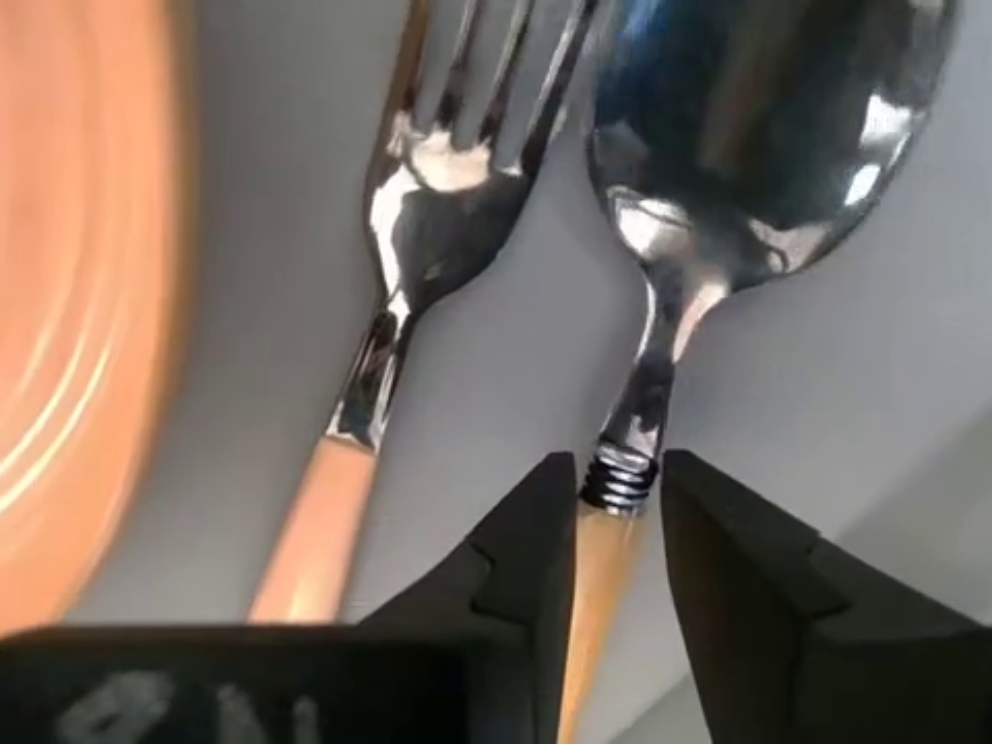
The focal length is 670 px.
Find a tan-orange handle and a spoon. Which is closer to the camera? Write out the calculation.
Tan-orange handle: pixel (302, 587), depth ~ 11.7 cm
Spoon: pixel (765, 94), depth ~ 8.3 cm
Comparison: 8.3 < 11.7
Closer: spoon
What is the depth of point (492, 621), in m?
0.056
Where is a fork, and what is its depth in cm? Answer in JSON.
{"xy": [449, 184], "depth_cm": 9.2}
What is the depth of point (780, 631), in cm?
6.6
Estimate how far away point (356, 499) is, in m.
0.114
